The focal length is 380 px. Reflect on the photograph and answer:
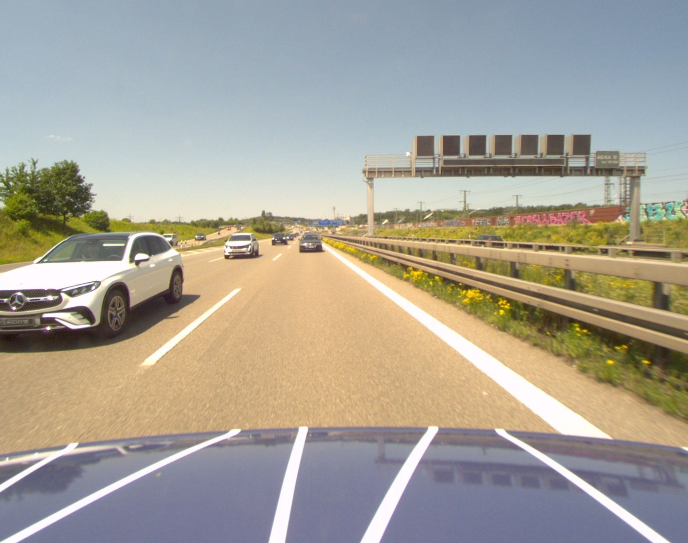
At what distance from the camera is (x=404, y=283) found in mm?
11589

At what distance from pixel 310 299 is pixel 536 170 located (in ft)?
86.0

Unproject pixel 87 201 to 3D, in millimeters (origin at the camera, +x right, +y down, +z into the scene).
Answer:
(-32100, -8529, 44003)

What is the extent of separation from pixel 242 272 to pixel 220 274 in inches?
39.4

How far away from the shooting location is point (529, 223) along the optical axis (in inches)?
2556

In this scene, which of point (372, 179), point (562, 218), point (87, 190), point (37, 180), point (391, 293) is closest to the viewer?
point (391, 293)

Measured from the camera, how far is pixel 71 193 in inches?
1603

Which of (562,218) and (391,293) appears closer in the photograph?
(391,293)

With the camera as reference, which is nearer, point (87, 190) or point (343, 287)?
point (343, 287)

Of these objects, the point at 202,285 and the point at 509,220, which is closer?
the point at 202,285

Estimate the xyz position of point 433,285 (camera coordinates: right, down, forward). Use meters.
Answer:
(1.95, 0.30, 9.09)

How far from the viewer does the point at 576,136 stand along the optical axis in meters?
29.1

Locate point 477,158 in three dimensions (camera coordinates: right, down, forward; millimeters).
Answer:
(9522, -8272, 28552)

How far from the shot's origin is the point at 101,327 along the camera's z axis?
525cm

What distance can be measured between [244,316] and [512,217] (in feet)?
245

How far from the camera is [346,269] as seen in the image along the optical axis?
53.8 ft

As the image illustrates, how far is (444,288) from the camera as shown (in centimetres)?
999

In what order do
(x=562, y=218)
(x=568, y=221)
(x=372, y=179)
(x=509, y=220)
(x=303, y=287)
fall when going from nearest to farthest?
(x=303, y=287) < (x=372, y=179) < (x=568, y=221) < (x=562, y=218) < (x=509, y=220)

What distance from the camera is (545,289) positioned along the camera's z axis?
8.39 metres

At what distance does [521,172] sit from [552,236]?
2936 centimetres

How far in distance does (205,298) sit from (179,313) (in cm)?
175

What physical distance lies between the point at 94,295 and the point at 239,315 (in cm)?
297

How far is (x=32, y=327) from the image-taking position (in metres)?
4.90
